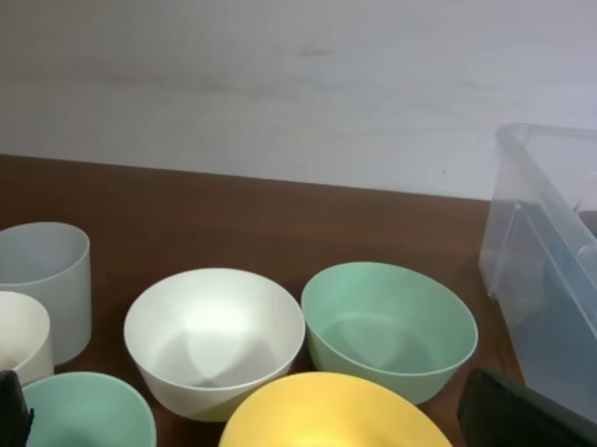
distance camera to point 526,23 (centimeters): 53.1
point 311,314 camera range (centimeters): 34.3
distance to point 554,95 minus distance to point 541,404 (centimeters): 48.7
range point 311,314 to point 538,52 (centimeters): 42.1
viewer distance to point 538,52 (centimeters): 54.4
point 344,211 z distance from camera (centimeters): 56.6
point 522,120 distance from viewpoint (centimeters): 58.0
